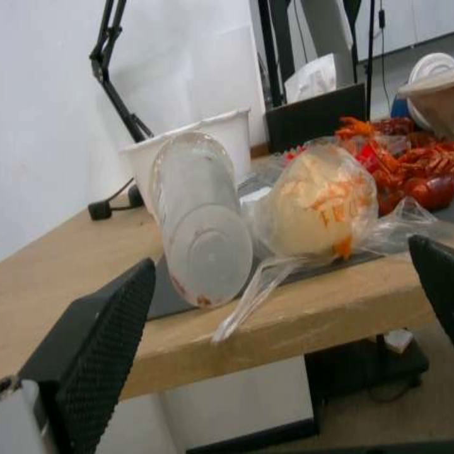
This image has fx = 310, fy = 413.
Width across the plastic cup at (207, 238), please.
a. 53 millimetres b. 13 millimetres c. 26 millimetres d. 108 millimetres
a
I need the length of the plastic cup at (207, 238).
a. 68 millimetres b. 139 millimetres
b
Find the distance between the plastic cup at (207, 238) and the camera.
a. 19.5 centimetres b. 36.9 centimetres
a
